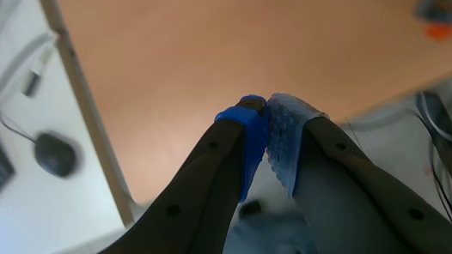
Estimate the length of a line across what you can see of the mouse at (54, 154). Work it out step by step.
Physical span: about 5.4 cm
Opposite edges: (46, 170), (62, 140)
Apparent span = sqrt((62 - 46)^2 + (170 - 140)^2) = 34 px
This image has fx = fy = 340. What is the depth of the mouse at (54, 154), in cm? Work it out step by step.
Depth = focal length * physical span / apparent span = 340 * 5.4 / 34 = 54.0 cm
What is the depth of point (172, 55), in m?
0.49
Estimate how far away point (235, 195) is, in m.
0.10
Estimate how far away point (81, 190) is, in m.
0.57
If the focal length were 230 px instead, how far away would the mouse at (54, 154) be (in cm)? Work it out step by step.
Depth = focal length * physical span / apparent span = 230 * 5.4 / 34 = 36.5 cm
